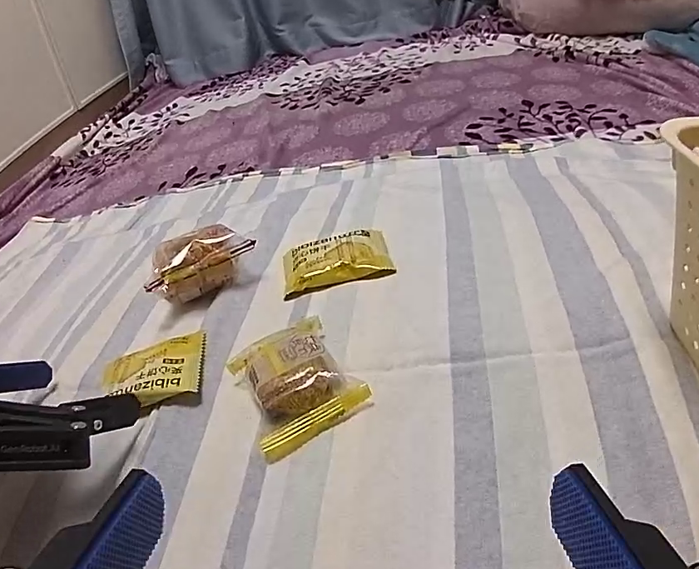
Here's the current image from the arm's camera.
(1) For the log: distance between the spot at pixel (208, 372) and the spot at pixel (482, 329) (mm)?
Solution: 160 millimeters
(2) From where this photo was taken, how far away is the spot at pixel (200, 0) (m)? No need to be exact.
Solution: 1.32 meters
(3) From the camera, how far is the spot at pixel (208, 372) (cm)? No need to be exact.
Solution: 29 centimeters
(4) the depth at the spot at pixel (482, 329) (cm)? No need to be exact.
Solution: 27 centimeters
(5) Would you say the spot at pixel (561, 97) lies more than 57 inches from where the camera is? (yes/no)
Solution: No
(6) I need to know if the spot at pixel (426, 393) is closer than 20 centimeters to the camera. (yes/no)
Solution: No
